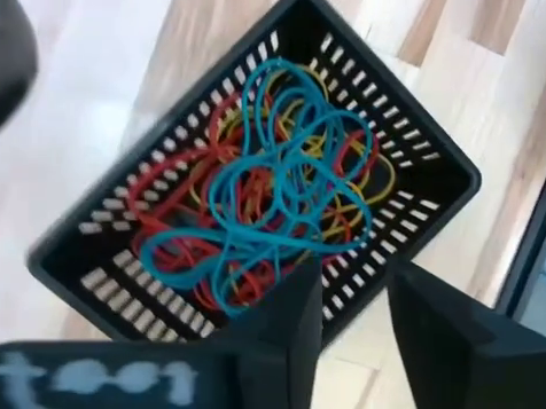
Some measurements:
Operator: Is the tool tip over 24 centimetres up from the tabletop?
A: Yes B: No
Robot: B
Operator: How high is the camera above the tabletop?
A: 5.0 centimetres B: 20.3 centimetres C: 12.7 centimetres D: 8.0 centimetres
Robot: B
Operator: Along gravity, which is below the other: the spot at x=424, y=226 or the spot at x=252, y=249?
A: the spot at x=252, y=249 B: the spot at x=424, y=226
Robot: A
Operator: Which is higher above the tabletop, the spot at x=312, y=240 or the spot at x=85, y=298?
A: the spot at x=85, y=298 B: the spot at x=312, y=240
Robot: A
